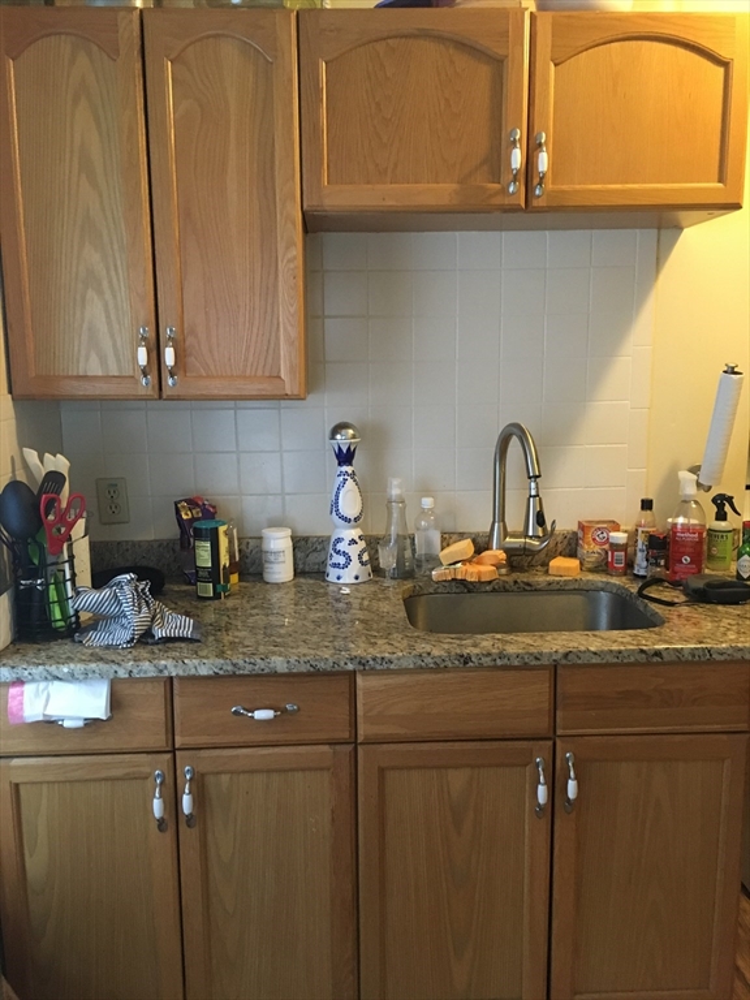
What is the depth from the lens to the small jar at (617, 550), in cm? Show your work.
Opposite edges: (618, 530), (617, 575)
True size across the view ≈ 11.0 cm
Apparent size = √((618 − 617)² + (575 − 530)²) = 45 px
Focal length ≈ 790 px
Depth = focal length × true size ÷ apparent size = 790 × 11.0 ÷ 45 = 193.1 cm
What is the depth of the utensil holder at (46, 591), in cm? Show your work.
Opposite edges: (33, 540), (40, 641)
True size across the view ≈ 20.1 cm
Apparent size = √((40 − 33)² + (641 − 540)²) = 101 px
Depth = focal length × true size ÷ apparent size = 790 × 20.1 ÷ 101 = 157.2 cm
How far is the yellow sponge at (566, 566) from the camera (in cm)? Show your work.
Opposite edges: (548, 565), (580, 568)
True size across the view ≈ 8.0 cm
Apparent size = √((580 − 548)² + (568 − 565)²) = 32 px
Depth = focal length × true size ÷ apparent size = 790 × 8.0 ÷ 32 = 197.5 cm
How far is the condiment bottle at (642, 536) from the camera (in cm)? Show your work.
Opposite edges: (648, 498), (642, 577)
True size across the view ≈ 19.5 cm
Apparent size = √((648 − 642)² + (577 − 498)²) = 79 px
Depth = focal length × true size ÷ apparent size = 790 × 19.5 ÷ 79 = 195.0 cm
